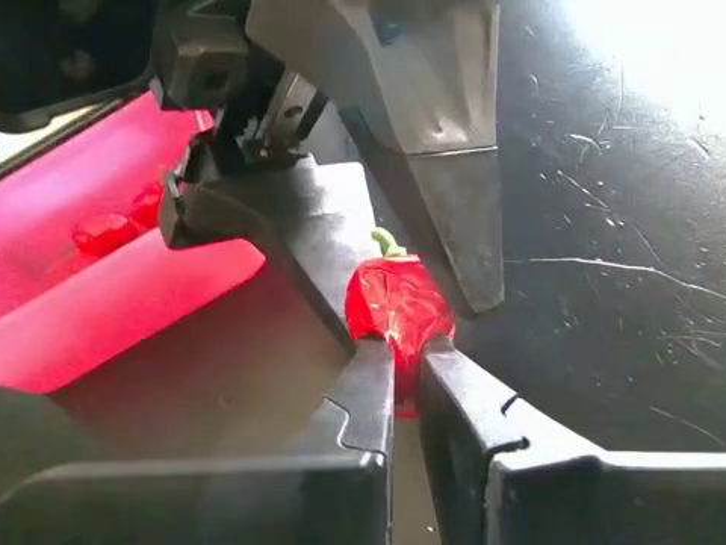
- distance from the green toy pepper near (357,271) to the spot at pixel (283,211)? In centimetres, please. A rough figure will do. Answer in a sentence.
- No green toy pepper in view, so I can't say.
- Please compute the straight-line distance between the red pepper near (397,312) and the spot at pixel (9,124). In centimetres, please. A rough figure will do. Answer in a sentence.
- The red pepper near (397,312) and the spot at pixel (9,124) sit about 10 cm from each other.
